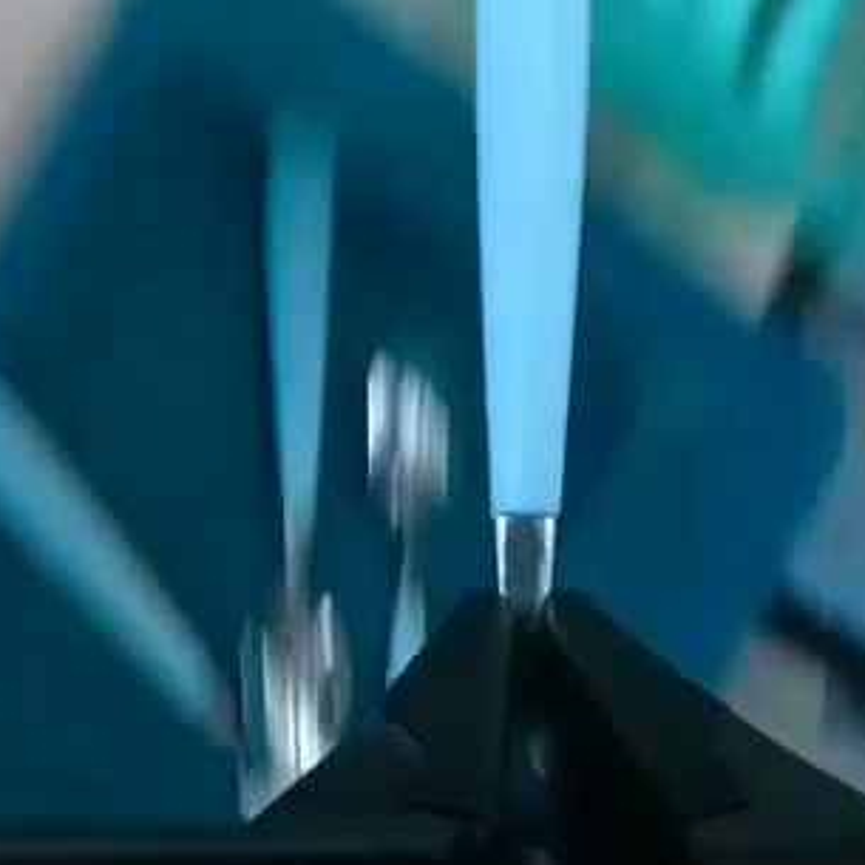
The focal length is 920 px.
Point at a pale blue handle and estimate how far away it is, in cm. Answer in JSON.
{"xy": [302, 148], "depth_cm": 21.3}
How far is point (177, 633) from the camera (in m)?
0.229
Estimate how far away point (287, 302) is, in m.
0.219
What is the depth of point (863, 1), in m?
0.268
